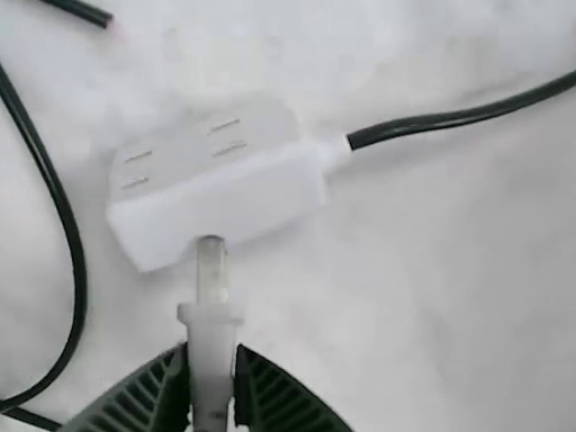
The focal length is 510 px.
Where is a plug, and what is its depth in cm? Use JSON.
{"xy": [235, 173], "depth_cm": 10.5}
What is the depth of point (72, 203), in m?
0.13
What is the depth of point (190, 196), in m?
0.11
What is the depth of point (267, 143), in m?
0.11
